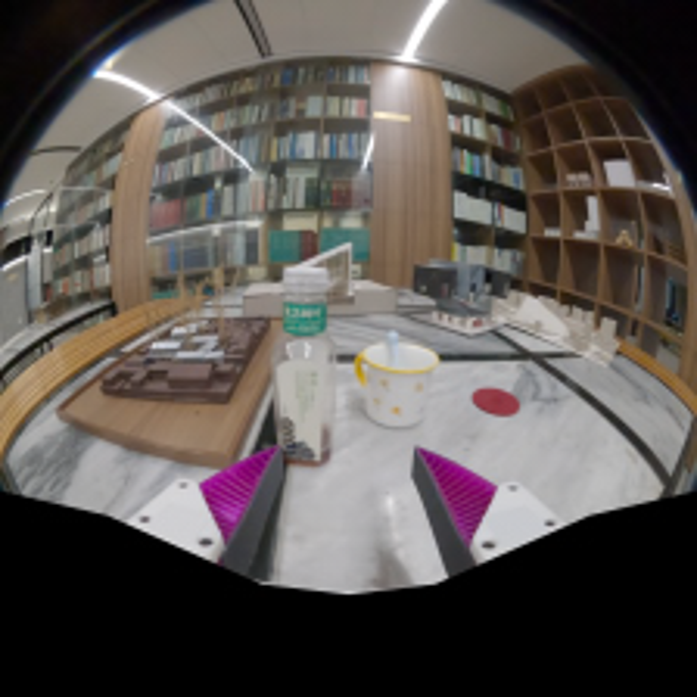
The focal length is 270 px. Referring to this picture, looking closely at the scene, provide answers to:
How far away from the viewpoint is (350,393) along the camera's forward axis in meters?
0.442

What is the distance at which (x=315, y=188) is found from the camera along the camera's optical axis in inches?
81.26

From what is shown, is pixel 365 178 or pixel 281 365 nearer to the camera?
pixel 281 365

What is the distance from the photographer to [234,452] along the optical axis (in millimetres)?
276

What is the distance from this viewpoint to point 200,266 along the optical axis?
2253 mm

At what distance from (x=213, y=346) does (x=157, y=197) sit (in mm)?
2768

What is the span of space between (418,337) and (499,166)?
2.620 meters

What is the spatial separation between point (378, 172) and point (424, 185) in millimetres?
432

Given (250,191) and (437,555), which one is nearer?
(437,555)

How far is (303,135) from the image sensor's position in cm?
184.4

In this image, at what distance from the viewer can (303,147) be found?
6.227 feet

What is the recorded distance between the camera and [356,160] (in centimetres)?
197.3

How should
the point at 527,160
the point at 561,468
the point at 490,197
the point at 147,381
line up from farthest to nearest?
the point at 490,197, the point at 527,160, the point at 147,381, the point at 561,468

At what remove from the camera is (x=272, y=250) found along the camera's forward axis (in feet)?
7.374

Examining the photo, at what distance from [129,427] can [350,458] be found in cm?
31.8

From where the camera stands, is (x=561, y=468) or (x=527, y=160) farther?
(x=527, y=160)

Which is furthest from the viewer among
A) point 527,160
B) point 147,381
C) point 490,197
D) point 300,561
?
point 490,197

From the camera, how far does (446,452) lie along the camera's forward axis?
0.988 feet

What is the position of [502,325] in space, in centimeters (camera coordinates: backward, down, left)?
(-87.7, -8.2, -55.9)

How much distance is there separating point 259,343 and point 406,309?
628 millimetres

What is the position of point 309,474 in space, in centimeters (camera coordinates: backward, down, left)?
(-27.0, 13.7, 4.3)

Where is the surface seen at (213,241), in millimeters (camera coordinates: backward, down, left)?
(-2178, -996, 1270)

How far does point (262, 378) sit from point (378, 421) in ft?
0.701
